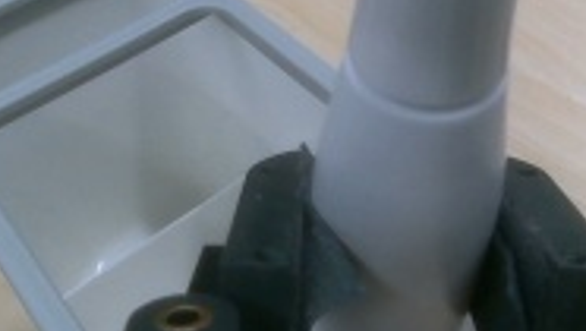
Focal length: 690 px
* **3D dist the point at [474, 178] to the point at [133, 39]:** 10.7 cm.
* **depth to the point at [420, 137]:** 7.7 cm.
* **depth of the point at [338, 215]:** 8.6 cm.
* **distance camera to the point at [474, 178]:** 8.0 cm.
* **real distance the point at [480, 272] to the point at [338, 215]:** 2.1 cm.
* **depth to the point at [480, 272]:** 9.0 cm.
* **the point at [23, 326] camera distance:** 24.5 cm.
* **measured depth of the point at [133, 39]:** 16.3 cm.
